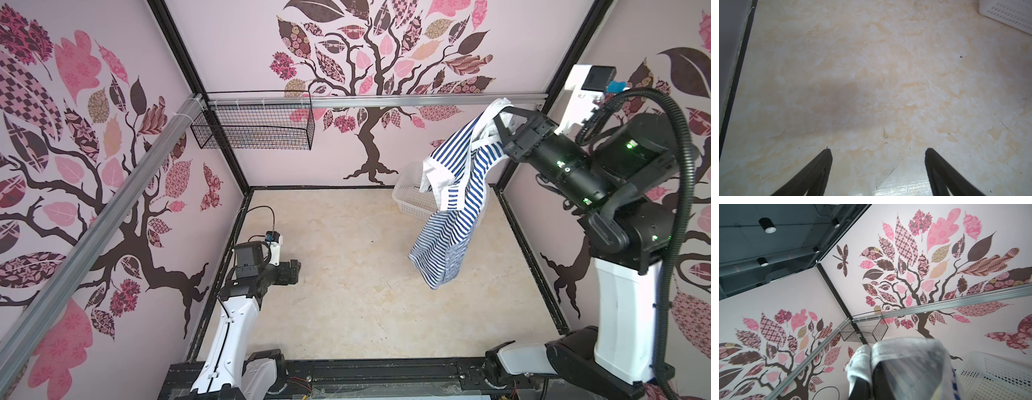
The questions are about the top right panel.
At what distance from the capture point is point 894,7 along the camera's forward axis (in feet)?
1.101

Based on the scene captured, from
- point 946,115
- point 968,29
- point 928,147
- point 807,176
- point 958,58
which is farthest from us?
point 968,29

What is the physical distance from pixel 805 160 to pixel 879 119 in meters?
0.153

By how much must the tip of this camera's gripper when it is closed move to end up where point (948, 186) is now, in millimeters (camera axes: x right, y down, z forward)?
(44, 2, -27)

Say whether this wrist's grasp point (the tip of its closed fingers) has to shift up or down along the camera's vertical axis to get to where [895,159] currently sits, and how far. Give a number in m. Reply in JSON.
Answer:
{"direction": "down", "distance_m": 0.069}

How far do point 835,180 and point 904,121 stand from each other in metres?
0.167

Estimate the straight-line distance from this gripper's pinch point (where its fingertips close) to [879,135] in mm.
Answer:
134

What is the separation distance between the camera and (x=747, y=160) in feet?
0.624

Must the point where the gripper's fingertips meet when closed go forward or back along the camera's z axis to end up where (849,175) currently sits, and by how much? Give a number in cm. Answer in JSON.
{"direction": "forward", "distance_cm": 10.6}

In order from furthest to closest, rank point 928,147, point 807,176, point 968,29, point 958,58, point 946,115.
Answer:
point 968,29
point 958,58
point 946,115
point 928,147
point 807,176

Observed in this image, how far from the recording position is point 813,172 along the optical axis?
2.82 inches

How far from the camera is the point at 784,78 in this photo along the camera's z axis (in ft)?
0.776

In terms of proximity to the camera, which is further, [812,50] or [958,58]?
[958,58]

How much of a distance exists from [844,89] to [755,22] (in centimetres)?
27.5

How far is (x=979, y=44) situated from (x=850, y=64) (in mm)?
384

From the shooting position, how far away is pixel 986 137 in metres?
0.248

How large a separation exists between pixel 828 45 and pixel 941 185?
310 millimetres

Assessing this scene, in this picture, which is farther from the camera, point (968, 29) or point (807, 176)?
point (968, 29)

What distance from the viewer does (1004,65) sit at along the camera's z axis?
31.7 centimetres

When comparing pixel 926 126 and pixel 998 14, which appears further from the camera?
pixel 998 14

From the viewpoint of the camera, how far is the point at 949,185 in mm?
66

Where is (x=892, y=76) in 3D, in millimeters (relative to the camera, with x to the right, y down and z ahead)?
(38, -41, 267)

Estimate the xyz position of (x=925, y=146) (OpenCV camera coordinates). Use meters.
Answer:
(0.101, 0.103, 0.228)

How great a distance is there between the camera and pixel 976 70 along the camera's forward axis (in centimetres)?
30.0

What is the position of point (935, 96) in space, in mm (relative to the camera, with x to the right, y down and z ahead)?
(140, 6, 263)

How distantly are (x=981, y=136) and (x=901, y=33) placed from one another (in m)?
0.306

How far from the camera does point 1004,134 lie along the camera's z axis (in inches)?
10.03
